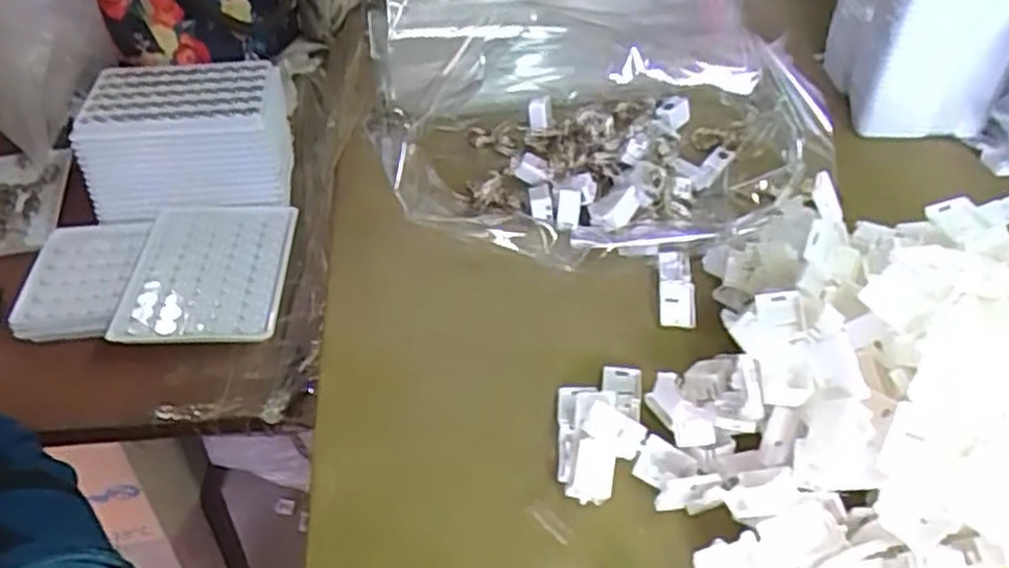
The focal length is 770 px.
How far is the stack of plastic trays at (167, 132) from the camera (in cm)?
54.2
